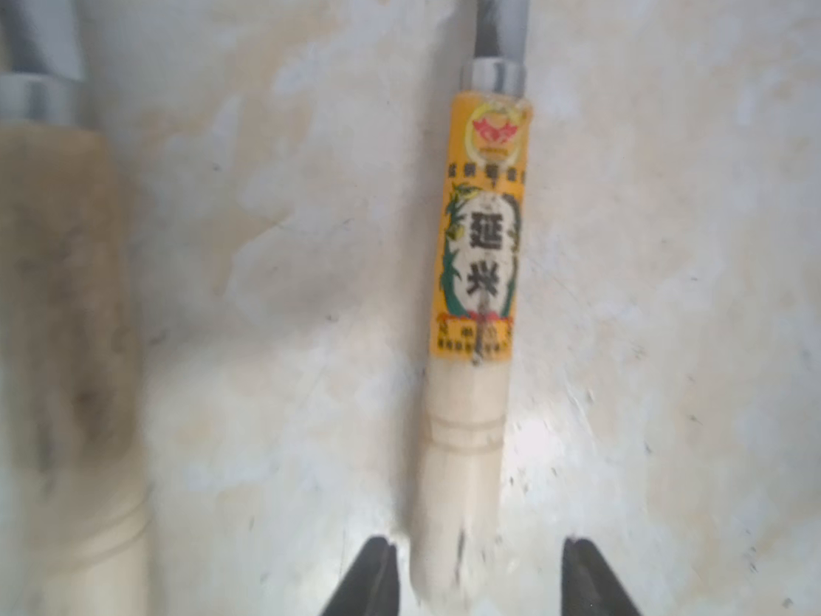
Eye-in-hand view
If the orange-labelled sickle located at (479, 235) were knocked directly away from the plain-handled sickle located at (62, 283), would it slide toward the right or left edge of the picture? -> right
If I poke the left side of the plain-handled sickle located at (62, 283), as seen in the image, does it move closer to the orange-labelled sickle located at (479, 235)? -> yes
